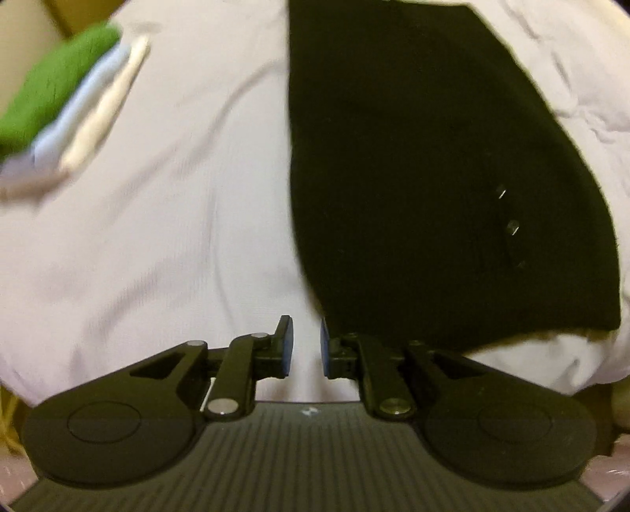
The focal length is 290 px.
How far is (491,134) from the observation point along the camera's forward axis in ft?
0.843

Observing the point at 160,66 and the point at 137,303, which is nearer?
the point at 137,303

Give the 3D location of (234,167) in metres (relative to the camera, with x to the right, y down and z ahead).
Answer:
(-0.066, -0.079, 0.239)

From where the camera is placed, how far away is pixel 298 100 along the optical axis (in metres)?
0.260

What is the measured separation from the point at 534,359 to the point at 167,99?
0.458 meters

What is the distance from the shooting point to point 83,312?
0.183m

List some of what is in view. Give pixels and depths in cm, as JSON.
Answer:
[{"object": "black garment", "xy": [433, 177], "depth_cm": 23.3}, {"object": "white sheet", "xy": [176, 217], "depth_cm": 21.7}]

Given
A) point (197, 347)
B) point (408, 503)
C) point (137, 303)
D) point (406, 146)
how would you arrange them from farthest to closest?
point (406, 146) > point (137, 303) > point (197, 347) > point (408, 503)

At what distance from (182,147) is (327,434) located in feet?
0.868

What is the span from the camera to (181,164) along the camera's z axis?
235 millimetres

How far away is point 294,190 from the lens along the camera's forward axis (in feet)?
0.751

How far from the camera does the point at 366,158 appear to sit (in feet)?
0.781

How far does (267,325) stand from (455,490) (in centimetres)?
17.0

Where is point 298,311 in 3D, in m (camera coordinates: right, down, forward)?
(-0.009, 0.035, 0.200)

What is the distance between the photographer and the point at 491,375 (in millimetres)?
67

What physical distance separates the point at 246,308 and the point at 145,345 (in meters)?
0.081

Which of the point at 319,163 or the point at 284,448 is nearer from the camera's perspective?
the point at 284,448

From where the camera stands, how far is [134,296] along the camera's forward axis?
193 mm
